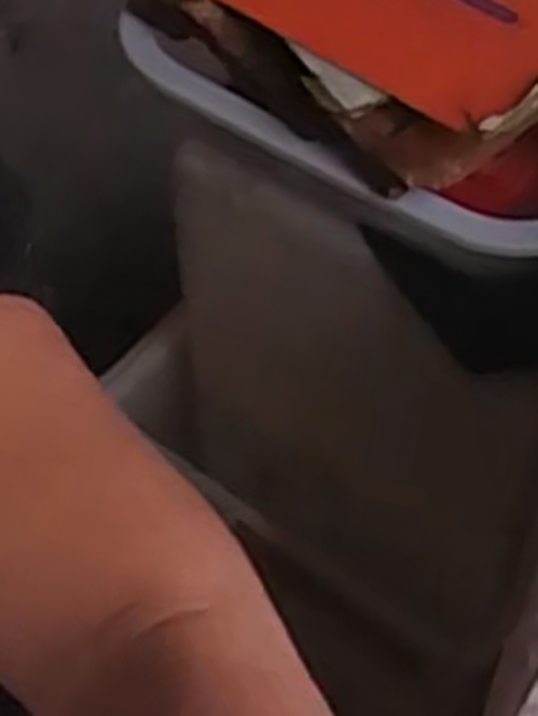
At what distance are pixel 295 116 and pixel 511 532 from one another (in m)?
0.276

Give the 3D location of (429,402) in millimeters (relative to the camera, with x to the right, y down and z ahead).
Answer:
(87, 24, 657)

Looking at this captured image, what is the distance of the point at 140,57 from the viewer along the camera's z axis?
2.008 ft

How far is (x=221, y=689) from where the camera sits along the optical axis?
9.31 inches

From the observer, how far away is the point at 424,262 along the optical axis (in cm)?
61.6

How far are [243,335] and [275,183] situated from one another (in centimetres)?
11.7

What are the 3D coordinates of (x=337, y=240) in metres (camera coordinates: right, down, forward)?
(0.037, -0.063, 0.649)

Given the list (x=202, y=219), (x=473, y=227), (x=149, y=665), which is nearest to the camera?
(x=149, y=665)

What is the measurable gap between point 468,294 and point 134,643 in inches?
14.89

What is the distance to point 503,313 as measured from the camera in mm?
599

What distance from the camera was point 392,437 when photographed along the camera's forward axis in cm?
69.1

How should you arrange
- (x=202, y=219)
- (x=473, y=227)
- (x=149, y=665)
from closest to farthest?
(x=149, y=665) → (x=473, y=227) → (x=202, y=219)

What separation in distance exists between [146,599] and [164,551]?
0.034 feet

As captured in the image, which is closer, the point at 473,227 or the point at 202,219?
the point at 473,227

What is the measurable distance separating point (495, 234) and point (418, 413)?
0.503ft

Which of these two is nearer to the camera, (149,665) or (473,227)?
(149,665)

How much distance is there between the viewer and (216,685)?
238mm

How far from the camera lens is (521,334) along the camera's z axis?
59.9 cm

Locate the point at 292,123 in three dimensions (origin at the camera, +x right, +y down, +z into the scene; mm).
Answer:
(11, -111, 571)

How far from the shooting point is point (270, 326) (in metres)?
0.721

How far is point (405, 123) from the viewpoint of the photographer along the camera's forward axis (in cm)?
53.2

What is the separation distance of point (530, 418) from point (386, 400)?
0.087m
